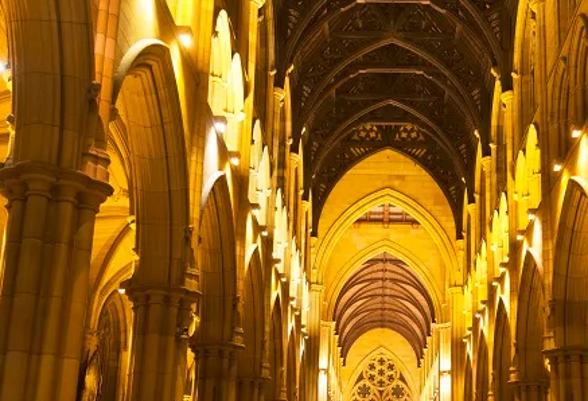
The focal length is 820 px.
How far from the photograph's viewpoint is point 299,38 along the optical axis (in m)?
29.2

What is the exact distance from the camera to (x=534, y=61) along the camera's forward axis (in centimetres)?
2118

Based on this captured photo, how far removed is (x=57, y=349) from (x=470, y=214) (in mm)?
26820

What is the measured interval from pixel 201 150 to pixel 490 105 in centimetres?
1914

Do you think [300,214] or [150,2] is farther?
[300,214]

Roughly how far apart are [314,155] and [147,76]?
24.9 m

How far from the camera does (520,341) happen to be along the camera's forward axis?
20.5 meters

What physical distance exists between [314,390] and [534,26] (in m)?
23.4

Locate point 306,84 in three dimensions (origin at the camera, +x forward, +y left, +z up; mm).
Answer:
(32839, -567, 4446)

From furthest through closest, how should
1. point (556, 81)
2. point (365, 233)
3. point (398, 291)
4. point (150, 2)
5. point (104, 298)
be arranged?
point (398, 291), point (365, 233), point (104, 298), point (556, 81), point (150, 2)

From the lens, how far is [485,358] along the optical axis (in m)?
27.7

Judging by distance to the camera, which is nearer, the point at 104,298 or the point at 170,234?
the point at 170,234

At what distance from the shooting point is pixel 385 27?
31.9 meters

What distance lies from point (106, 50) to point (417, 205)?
97.4 ft

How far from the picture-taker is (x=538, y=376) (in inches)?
792

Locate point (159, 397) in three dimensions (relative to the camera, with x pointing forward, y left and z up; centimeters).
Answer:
(1234, 197, -293)

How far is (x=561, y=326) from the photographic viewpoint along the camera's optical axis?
1615cm

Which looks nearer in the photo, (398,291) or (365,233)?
(365,233)

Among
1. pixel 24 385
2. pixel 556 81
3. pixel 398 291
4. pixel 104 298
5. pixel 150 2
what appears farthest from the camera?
pixel 398 291

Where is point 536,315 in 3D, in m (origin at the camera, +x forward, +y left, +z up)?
(20.22, -6.17, -2.91)

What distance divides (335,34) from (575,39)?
15877mm

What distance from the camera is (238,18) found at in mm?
19697

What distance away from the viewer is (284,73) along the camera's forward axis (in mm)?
27808
